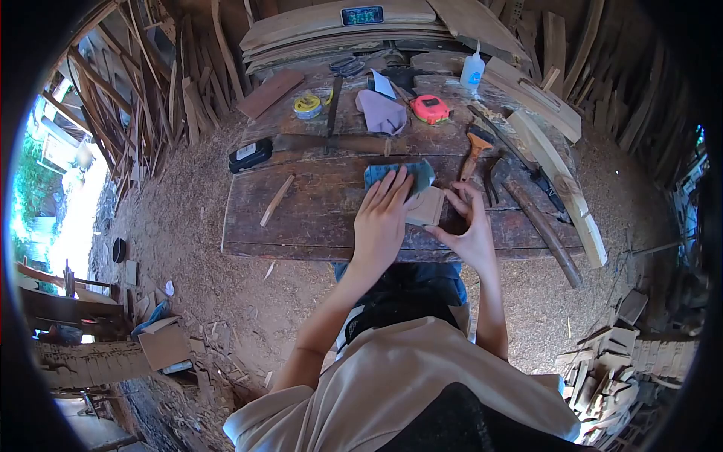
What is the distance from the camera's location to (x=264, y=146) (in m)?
0.416

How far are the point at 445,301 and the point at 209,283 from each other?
1435 mm

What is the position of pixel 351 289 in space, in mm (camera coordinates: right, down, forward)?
(-21, 88, 333)

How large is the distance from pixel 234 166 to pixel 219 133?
1578mm

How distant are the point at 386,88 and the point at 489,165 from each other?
0.891 feet

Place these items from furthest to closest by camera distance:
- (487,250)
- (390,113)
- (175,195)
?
1. (175,195)
2. (390,113)
3. (487,250)

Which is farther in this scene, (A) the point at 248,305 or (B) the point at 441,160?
(A) the point at 248,305

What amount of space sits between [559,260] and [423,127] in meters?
0.381

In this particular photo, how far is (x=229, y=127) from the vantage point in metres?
1.518

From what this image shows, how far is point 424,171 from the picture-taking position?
34.9 centimetres

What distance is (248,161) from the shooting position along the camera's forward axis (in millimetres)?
420

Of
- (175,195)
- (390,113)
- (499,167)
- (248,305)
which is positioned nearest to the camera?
(499,167)

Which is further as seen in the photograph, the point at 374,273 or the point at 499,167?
the point at 499,167

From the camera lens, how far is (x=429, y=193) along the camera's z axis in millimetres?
347

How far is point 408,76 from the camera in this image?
0.508 m

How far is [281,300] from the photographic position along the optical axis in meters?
1.223

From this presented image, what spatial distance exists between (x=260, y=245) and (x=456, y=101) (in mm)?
515

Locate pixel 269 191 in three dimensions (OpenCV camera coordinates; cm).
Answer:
(-18.4, -7.4, 41.3)

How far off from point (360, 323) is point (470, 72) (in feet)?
2.041

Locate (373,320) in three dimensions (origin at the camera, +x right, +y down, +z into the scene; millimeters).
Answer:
(18, 187, 448)

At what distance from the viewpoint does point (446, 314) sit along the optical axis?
1.681 ft

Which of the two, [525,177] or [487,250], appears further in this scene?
[525,177]

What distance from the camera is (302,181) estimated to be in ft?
1.351
